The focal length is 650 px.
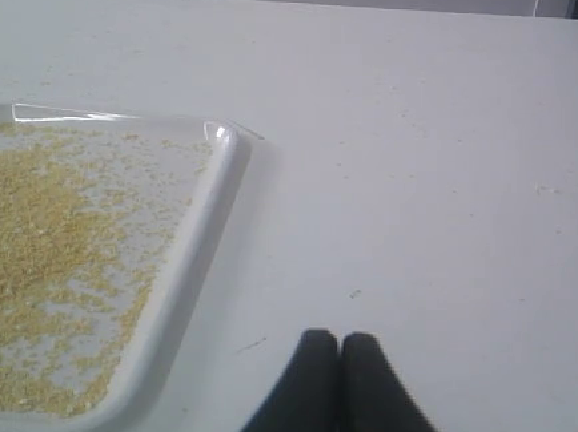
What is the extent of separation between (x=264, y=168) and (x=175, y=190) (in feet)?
0.20

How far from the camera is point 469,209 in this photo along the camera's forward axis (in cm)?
40.8

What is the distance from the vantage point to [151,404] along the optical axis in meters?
0.30

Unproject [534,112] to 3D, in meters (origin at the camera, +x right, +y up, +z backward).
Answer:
(0.194, 0.082, -0.508)

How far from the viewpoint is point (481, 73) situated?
563mm

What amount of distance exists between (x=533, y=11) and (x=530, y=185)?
0.45m

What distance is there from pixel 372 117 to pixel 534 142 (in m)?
0.12

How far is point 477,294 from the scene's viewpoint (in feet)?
1.14

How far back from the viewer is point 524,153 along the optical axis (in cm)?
46.0

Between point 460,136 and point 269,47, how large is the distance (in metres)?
0.21

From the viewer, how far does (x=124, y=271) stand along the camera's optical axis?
0.36m

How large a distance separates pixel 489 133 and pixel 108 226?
27.8 centimetres

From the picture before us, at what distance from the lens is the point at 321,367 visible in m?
0.10

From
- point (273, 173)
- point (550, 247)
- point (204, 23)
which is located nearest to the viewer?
point (550, 247)

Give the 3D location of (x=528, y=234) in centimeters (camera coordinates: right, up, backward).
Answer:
(14.4, -1.1, -38.7)

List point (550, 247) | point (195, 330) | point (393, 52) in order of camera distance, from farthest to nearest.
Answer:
point (393, 52) → point (550, 247) → point (195, 330)

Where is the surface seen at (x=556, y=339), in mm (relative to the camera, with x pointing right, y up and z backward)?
(134, -62, -322)

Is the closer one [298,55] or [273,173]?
[273,173]

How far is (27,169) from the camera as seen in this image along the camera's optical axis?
43.9cm

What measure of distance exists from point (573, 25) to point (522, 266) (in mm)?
396

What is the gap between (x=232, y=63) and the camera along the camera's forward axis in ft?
1.89

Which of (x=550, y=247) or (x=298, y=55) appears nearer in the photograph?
(x=550, y=247)

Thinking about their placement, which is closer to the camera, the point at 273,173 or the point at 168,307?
the point at 168,307
